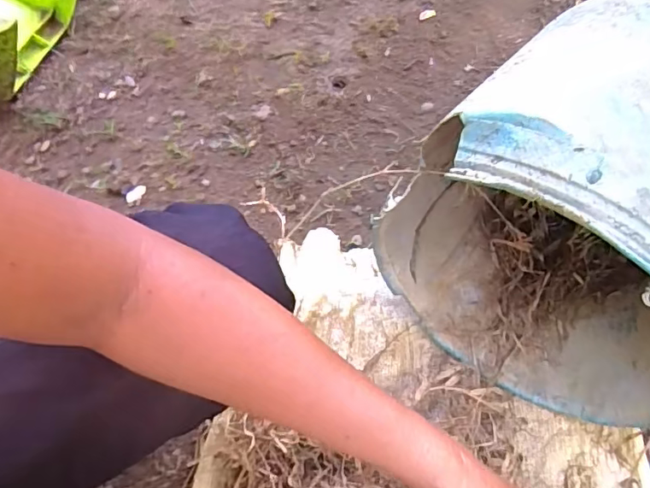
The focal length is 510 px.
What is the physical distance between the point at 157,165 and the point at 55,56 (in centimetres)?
29.1

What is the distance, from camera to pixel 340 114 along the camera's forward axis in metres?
0.740

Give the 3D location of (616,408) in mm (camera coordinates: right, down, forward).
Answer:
(272, 153, 447)

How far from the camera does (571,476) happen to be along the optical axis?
0.484 meters

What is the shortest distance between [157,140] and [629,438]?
2.293ft

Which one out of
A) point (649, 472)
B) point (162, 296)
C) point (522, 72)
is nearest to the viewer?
point (162, 296)

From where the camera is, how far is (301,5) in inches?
34.47

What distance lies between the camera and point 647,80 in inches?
14.66

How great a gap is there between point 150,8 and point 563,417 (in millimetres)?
865

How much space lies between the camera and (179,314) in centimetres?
26.2

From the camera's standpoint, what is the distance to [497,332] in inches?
21.88

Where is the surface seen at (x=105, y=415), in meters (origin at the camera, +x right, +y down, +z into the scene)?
(-0.134, 0.106, 0.334)

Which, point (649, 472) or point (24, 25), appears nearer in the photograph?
point (649, 472)

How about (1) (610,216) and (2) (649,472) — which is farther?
(2) (649,472)

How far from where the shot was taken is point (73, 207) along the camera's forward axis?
24.5 cm

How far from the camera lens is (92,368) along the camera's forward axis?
0.326 metres

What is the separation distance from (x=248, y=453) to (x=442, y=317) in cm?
23.8

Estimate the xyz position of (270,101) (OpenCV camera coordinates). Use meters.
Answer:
(-0.076, -0.208, 0.764)

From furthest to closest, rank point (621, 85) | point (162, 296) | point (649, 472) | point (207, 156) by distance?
1. point (207, 156)
2. point (649, 472)
3. point (621, 85)
4. point (162, 296)

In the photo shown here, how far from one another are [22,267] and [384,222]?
1.021ft

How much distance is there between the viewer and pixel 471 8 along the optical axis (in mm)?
818

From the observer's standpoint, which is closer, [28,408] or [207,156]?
[28,408]

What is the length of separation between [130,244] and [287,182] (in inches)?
17.77
